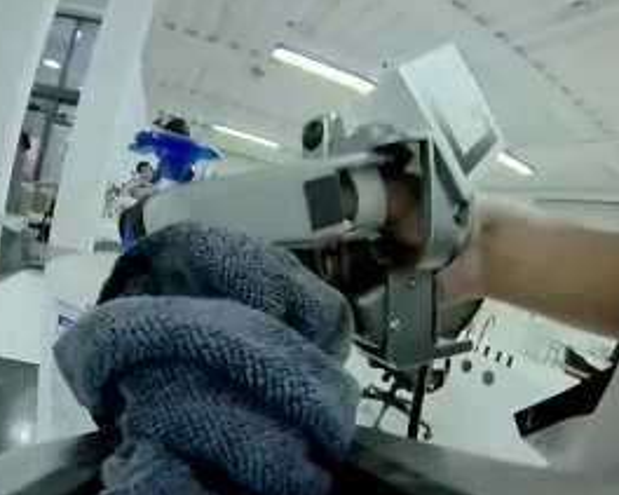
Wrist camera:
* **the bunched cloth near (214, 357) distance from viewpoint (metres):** 0.07
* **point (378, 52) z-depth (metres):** 3.12
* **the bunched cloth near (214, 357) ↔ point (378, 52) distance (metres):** 3.63
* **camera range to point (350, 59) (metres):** 3.33
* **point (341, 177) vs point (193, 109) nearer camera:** point (341, 177)
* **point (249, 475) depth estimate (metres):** 0.06
